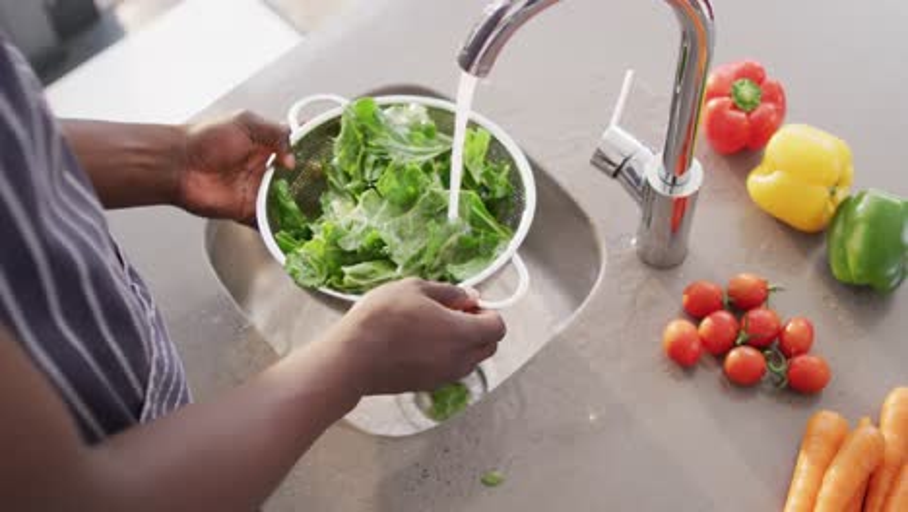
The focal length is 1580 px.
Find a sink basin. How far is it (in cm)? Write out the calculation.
Location: (528, 320)
Endpoints: (241, 309), (598, 278)
Span in pixels = √((598 - 241)² + (309 - 278)²) = 358 px
Physical span ≈ 33.2 cm
Distance = focal length · physical span / span in pixels = 1580 · 33.2 / 358 = 146.5 cm
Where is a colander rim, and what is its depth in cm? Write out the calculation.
Location: (433, 103)
Endpoints: (259, 187), (534, 183)
Span in pixels = √((534 - 259)² + (187 - 183)²) = 275 px
Physical span ≈ 23.7 cm
Distance = focal length · physical span / span in pixels = 1580 · 23.7 / 275 = 136.2 cm
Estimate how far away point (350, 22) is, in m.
1.575
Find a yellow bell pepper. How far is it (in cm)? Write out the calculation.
Location: (802, 177)
Endpoints: (777, 218), (829, 134)
Span in pixels = √((829 - 777)² + (218 - 134)²) = 99 px
Physical span ≈ 8.5 cm
Distance = focal length · physical span / span in pixels = 1580 · 8.5 / 99 = 135.7 cm
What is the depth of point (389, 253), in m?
1.334
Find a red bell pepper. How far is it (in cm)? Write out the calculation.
Location: (742, 107)
Endpoints: (728, 154), (753, 61)
Span in pixels = √((753 - 728)² + (154 - 61)²) = 96 px
Physical span ≈ 8.7 cm
Distance = focal length · physical span / span in pixels = 1580 · 8.7 / 96 = 143.2 cm
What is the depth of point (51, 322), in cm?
103.2
